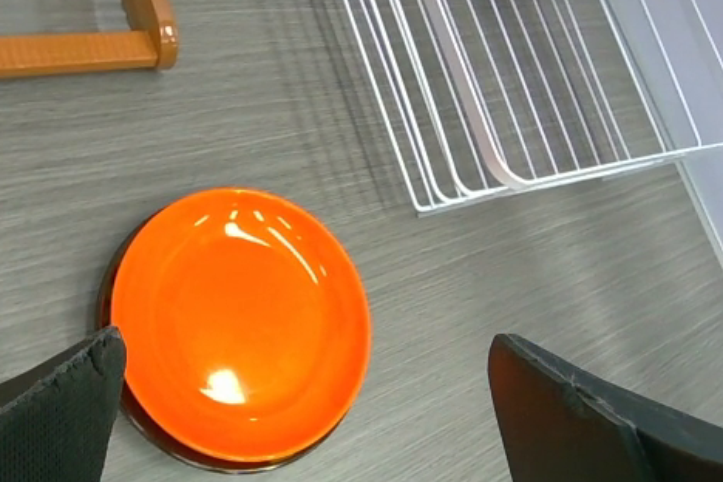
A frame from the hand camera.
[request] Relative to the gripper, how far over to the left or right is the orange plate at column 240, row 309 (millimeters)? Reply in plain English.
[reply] The lateral shift required before the jaws line up with the orange plate at column 240, row 309 is 45 millimeters left.
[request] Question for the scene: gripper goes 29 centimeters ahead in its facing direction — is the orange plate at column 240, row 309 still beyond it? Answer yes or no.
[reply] No.
